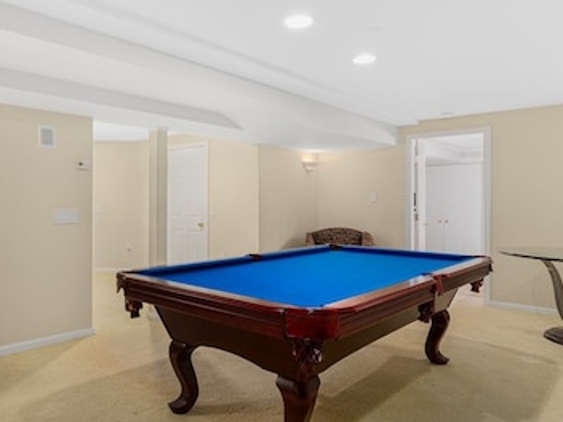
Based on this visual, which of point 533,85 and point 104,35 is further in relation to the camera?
point 533,85

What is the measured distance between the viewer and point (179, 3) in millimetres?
2207

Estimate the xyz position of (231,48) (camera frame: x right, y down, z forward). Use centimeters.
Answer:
(-36, -108, 290)

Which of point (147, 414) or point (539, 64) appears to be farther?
point (539, 64)

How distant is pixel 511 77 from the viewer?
406 cm

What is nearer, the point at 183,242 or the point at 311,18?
the point at 311,18

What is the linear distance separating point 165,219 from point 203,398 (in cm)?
209

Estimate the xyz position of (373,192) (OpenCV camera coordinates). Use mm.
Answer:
(1189, -257, 6393)

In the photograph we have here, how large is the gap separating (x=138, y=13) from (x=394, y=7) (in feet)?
4.51

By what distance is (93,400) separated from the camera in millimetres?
2480

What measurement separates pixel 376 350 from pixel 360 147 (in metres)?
3.32

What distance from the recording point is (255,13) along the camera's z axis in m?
2.41

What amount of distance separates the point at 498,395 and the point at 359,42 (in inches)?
93.8

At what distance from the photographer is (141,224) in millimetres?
6947

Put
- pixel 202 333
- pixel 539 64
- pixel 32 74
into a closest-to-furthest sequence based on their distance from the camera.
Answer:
pixel 202 333 → pixel 32 74 → pixel 539 64

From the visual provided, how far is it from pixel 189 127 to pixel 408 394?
2.94 m

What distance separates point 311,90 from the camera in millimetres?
4100

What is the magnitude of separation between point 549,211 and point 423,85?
2.21m

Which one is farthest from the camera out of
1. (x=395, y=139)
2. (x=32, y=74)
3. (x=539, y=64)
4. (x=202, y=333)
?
(x=395, y=139)

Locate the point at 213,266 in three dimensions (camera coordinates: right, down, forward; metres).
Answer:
(-0.47, 0.37, 2.88)

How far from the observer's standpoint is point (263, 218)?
5.89m

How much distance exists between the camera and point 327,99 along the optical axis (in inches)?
178

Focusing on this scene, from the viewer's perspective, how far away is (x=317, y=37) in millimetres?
2845
